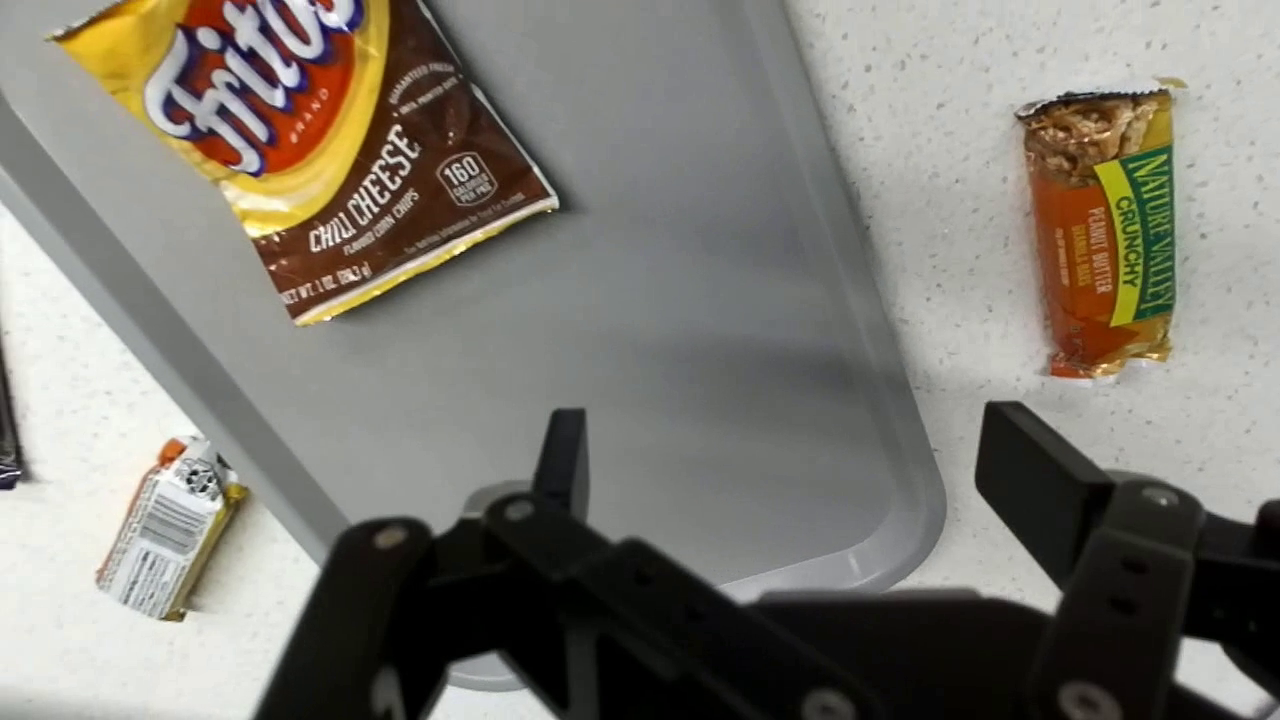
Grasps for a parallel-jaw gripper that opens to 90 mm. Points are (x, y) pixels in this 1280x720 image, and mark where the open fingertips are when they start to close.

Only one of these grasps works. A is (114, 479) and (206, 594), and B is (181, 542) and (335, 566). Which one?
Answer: A

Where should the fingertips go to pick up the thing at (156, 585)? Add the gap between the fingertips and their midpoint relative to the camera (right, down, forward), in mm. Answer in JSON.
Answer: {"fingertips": [[110, 503], [234, 554]], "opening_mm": 64, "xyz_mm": [-245, 92, 378]}

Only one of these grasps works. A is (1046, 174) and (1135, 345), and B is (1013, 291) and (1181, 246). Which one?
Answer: B

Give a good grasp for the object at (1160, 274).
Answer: [[1010, 267], [1179, 219]]

